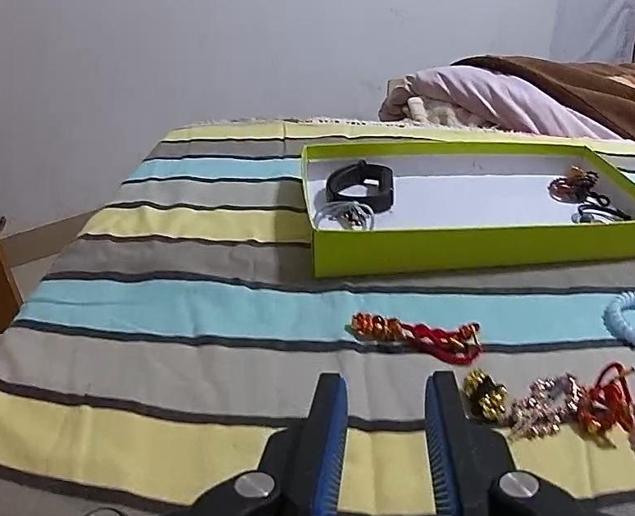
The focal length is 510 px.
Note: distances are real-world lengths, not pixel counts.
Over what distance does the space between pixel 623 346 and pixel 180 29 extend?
49.64 inches

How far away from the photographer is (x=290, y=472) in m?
0.083

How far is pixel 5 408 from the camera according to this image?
0.223 meters

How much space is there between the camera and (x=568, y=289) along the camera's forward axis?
30.2 cm

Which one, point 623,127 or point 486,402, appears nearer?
point 486,402

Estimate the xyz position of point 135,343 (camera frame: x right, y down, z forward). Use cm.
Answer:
(-10.3, 4.7, 26.9)

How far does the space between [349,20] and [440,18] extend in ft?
1.135

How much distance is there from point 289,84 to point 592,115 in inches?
36.28

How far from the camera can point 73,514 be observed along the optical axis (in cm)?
17.8

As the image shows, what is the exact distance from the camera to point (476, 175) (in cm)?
44.5

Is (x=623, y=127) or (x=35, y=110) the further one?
(x=35, y=110)

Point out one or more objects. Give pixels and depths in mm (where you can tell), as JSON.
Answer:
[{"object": "striped cloth", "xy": [194, 430], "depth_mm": 221}, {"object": "red-gold bracelet", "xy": [414, 333]}, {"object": "black band", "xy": [362, 184]}, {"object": "green tray", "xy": [489, 251], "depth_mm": 314}]

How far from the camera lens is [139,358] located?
0.853ft

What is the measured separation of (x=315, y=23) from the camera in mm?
1339

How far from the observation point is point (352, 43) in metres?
1.422

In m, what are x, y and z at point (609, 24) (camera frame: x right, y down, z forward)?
(1.311, -1.092, 1.855)

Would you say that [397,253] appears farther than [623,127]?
No

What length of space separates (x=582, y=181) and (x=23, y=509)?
459 mm
